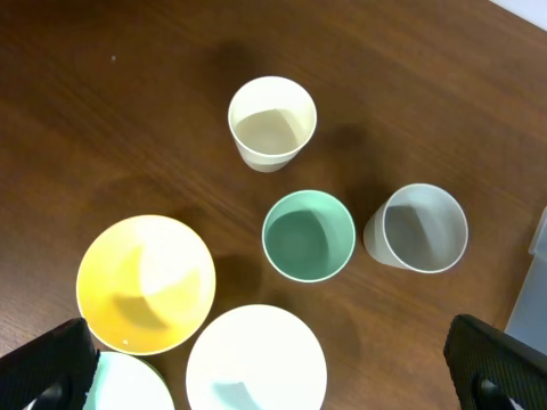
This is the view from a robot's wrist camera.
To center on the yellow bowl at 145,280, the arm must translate left.
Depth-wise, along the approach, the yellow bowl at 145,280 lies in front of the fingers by 226 millimetres.
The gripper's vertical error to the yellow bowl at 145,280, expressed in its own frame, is 156 millimetres down.
